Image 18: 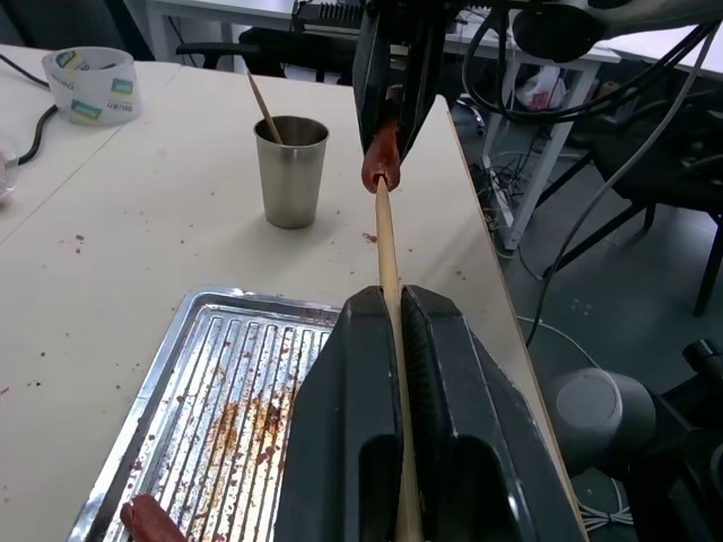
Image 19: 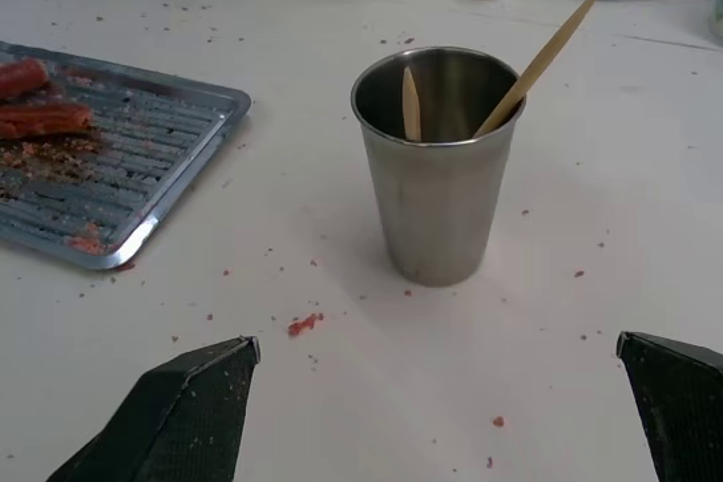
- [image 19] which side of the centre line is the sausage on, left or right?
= left
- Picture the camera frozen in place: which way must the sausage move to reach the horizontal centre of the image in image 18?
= right
